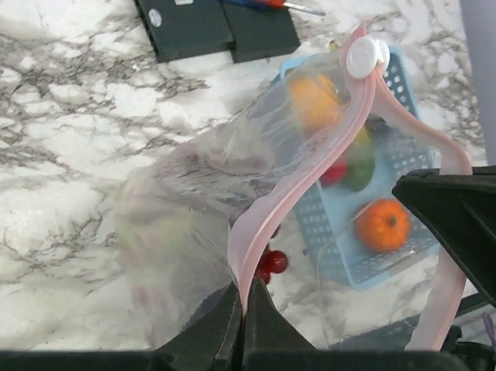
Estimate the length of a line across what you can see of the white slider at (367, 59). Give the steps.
Physical span ≈ 1.4 cm
Opposite edges: (367, 36), (367, 75)
Apparent span = 75 - 36 = 39 px
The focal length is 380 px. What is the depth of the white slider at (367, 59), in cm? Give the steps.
Depth = focal length × physical span / apparent span = 380 × 1.4 / 39 = 13.6 cm
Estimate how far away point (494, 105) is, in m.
0.746
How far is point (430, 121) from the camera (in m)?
0.681
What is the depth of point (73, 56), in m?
0.426
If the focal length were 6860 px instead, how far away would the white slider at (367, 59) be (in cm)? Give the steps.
Depth = focal length × physical span / apparent span = 6860 × 1.4 / 39 = 246.3 cm
